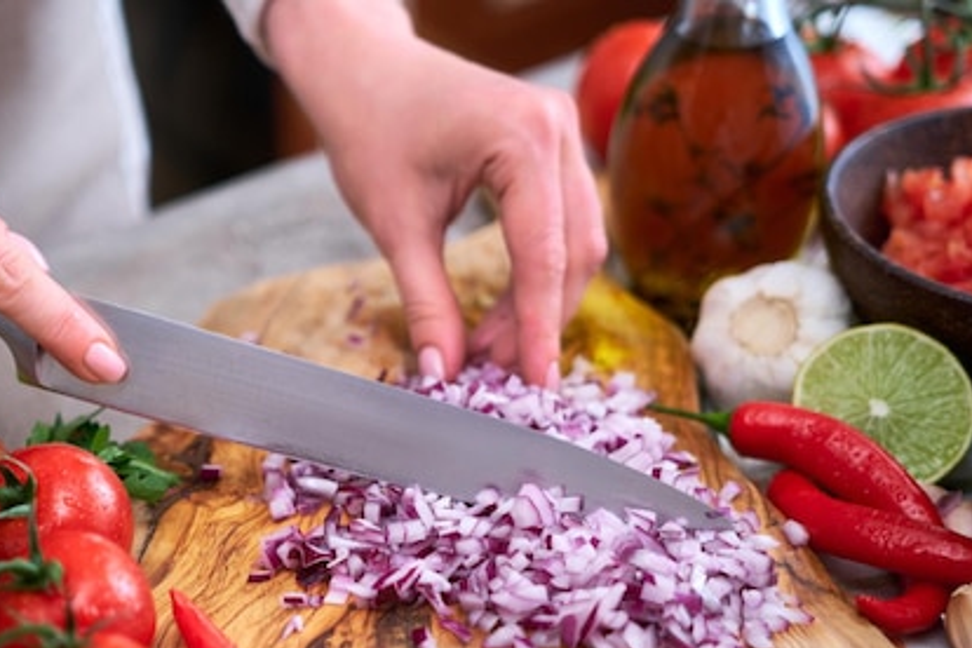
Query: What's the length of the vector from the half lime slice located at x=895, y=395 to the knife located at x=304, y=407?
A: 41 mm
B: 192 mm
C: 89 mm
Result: B
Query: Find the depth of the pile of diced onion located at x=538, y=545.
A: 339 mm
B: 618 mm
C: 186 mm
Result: B
